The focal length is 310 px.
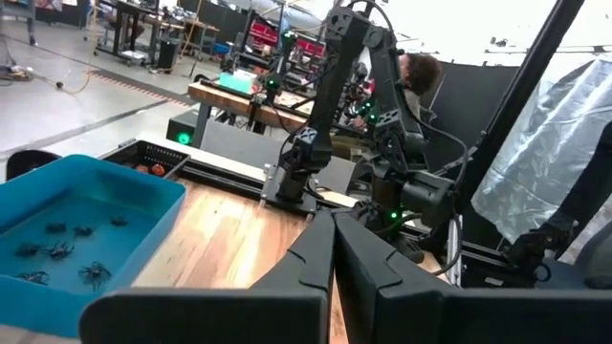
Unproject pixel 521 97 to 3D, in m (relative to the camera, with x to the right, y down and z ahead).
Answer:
(0.416, -0.149, 0.597)

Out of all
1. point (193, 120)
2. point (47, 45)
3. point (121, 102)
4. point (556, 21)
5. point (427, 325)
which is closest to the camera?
point (427, 325)

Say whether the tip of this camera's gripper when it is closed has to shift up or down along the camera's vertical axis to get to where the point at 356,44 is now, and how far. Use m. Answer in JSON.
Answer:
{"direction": "up", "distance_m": 0.261}

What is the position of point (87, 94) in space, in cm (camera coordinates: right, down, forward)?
(-241.9, -88.2, 336.3)

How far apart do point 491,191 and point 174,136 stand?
2519mm

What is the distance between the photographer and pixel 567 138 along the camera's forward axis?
203.2 cm

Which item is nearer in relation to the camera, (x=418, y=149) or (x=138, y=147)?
(x=418, y=149)

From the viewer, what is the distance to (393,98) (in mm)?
512

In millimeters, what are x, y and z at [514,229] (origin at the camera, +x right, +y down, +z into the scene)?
(1497, 401, 2218)

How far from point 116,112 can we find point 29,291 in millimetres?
3451

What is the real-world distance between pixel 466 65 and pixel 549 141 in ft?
5.665

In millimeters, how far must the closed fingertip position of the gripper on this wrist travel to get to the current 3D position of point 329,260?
41

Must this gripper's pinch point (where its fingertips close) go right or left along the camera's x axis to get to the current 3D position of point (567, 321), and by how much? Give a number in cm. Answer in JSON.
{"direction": "right", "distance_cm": 2.0}

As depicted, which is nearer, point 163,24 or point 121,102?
point 121,102

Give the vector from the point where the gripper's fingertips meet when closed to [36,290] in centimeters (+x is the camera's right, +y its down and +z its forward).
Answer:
(-25.1, 8.5, 16.3)

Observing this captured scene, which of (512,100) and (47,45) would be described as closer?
(512,100)

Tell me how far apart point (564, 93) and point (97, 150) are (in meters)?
3.458

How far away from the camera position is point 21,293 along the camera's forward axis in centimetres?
27.3

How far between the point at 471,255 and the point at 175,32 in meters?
5.441

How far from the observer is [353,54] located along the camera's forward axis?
0.585 metres

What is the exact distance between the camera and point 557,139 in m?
2.103

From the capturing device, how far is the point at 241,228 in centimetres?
56.7

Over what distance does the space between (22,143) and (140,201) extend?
2335 mm

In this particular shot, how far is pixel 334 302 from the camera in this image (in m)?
0.470

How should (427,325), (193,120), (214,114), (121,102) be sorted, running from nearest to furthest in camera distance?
1. (427,325)
2. (214,114)
3. (193,120)
4. (121,102)

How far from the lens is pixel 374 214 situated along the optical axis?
0.551 meters

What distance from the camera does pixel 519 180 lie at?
7.604 feet
